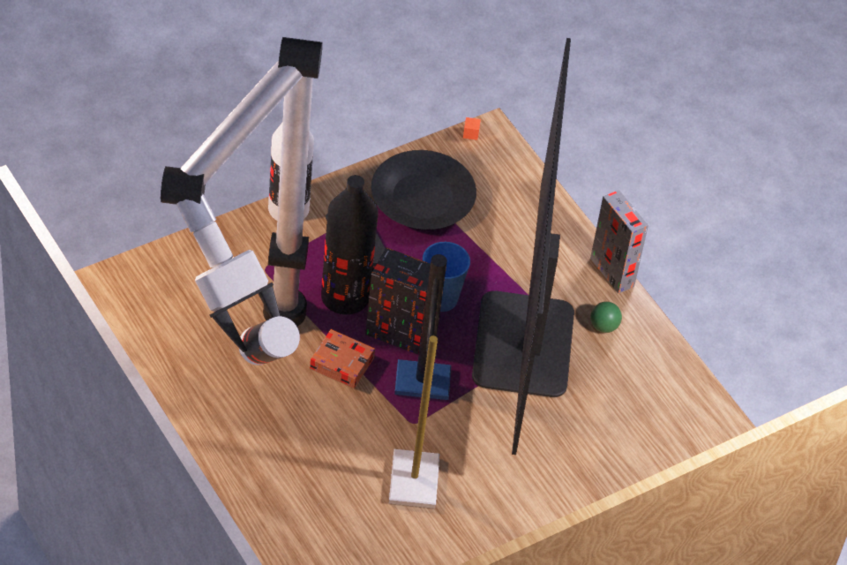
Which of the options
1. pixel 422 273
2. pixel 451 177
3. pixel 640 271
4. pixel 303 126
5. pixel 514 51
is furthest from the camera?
pixel 514 51

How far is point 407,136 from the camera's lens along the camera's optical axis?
5867 mm

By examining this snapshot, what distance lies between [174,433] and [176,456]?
41 mm

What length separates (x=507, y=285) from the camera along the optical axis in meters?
4.721

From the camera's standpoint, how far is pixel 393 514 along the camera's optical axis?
14.373ft

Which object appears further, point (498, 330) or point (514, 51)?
point (514, 51)

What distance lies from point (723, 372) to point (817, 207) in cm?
54.8

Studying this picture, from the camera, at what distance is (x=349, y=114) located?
19.343 ft

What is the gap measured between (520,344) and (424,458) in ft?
1.034

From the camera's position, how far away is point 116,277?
465.9 centimetres

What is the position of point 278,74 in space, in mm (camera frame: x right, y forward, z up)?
(-230, 4096, 329)

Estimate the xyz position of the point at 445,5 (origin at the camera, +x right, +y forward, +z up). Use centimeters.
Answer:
(5.1, 614.5, 65.7)

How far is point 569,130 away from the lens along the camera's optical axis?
233.07 inches

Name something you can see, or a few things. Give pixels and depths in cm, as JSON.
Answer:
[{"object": "ball", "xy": [606, 317], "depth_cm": 462.8}, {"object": "block", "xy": [471, 128], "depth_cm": 492.4}]

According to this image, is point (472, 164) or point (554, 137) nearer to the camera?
point (554, 137)

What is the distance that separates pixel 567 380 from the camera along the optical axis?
4.583 metres

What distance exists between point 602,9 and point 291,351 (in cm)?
234.6

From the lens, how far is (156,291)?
4.645 m
